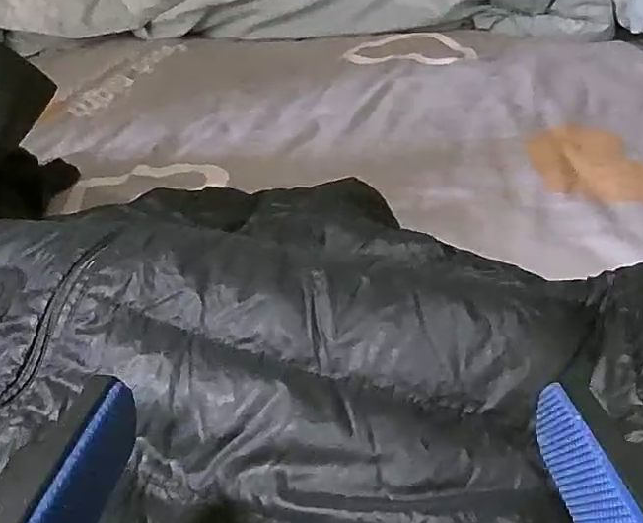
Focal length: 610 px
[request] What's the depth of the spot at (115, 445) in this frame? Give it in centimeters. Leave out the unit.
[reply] 10
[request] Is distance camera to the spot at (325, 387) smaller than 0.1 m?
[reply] no
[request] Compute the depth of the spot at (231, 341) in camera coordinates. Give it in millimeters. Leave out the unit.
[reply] 171
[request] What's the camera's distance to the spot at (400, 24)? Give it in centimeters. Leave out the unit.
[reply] 65
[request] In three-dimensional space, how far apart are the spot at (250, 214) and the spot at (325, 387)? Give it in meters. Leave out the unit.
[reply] 0.15
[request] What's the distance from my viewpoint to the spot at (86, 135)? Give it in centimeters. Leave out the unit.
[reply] 51
